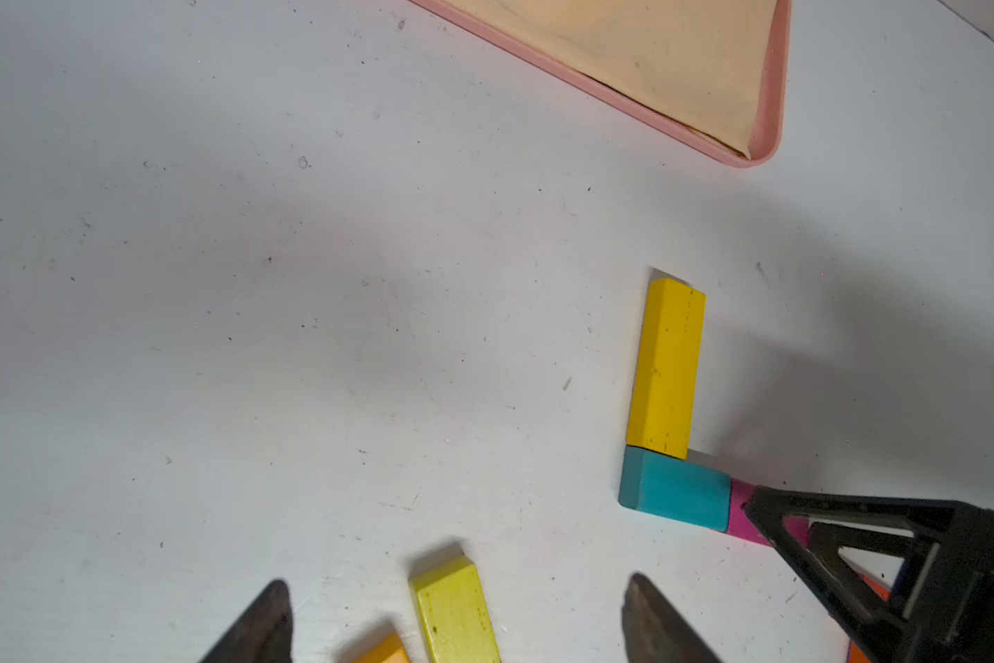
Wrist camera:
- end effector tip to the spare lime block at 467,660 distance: 5.2in.
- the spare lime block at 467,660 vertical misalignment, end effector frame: 4.7in down.
